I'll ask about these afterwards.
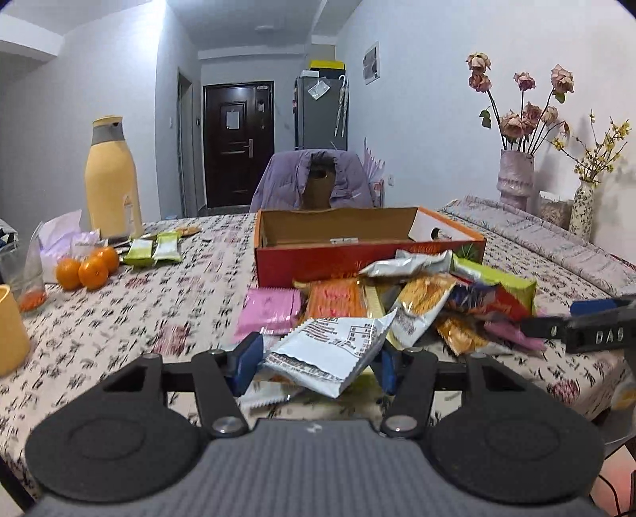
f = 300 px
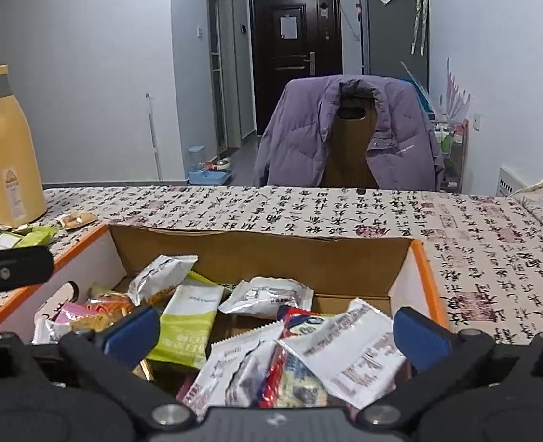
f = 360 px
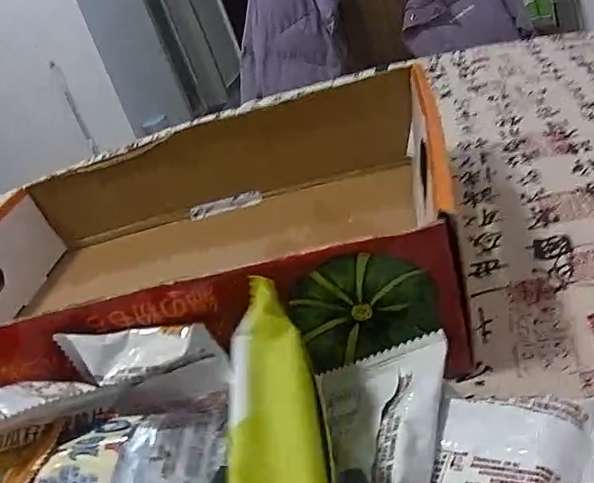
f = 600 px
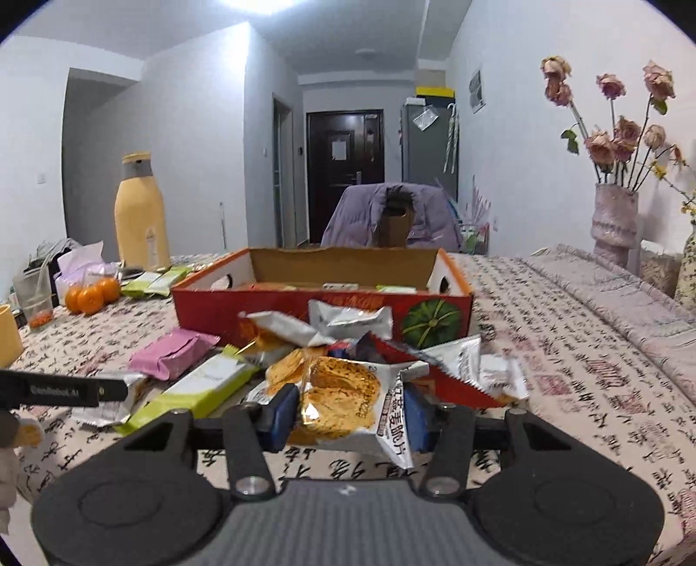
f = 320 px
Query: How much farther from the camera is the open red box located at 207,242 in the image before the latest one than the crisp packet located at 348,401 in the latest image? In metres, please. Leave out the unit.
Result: 0.282
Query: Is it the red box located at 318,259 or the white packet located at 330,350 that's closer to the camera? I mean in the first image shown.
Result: white packet
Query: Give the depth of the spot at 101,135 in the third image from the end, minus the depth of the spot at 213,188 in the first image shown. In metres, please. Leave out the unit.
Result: -1.785
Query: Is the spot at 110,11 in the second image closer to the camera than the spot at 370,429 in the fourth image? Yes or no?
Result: No.
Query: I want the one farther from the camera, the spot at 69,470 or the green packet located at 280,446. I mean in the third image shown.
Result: spot at 69,470
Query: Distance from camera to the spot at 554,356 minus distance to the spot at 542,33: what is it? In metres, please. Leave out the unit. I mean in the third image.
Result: -1.555
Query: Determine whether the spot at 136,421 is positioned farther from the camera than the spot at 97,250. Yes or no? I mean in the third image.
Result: No.
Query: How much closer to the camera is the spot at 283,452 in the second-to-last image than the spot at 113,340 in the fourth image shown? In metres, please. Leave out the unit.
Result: 0.233
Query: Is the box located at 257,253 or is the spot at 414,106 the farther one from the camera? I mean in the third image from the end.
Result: spot at 414,106
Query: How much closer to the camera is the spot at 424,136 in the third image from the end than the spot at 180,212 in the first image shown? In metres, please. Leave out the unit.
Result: 2.261
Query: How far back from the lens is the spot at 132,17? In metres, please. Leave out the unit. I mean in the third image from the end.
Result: 2.341
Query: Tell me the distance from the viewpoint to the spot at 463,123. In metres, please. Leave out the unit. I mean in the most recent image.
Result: 2.408
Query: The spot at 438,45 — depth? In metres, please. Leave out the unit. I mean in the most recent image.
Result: 2.391
